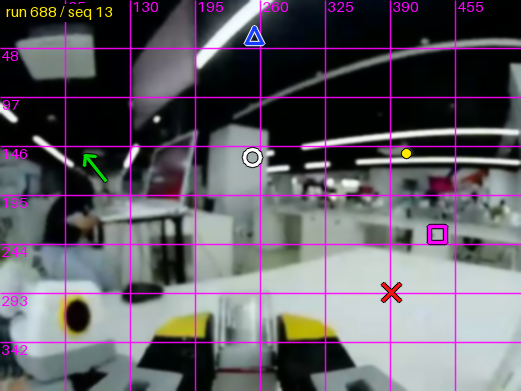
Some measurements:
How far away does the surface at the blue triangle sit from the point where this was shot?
Approx. 2.28 m.
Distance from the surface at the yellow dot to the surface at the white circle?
Approx. 3.38 m.
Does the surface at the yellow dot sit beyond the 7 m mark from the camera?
No.
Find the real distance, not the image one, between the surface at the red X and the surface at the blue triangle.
Approx. 2.83 m.
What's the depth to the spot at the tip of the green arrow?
Approx. 4.02 m.
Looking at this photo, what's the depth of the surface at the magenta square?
Approx. 1.71 m.
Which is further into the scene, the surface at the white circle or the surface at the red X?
The surface at the white circle.
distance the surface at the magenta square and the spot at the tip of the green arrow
Approx. 6.14 m.
